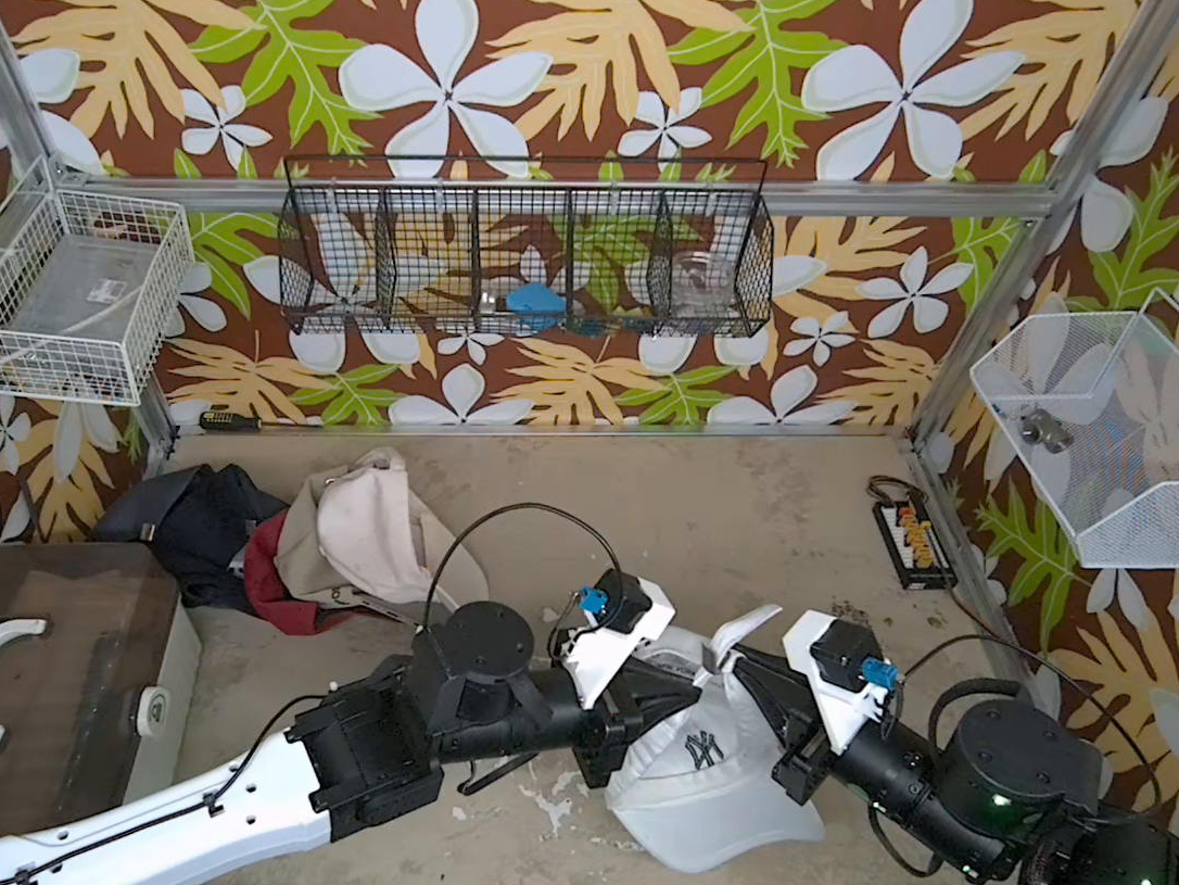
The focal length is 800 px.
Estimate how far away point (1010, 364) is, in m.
1.069
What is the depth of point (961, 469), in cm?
118.9
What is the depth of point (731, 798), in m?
0.744
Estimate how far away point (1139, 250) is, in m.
0.848
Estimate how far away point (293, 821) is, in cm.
46.0
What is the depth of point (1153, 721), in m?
0.825
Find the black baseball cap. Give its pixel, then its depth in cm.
(194, 518), 101.2 cm
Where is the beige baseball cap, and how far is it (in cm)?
(303, 567), 93.2 cm
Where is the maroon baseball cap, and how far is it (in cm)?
(273, 598), 93.7 cm
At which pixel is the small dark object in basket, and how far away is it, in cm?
(1039, 426), 86.3 cm
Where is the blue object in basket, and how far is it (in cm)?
(532, 298), 98.1 cm
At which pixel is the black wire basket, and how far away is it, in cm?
(395, 243), 101.9 cm
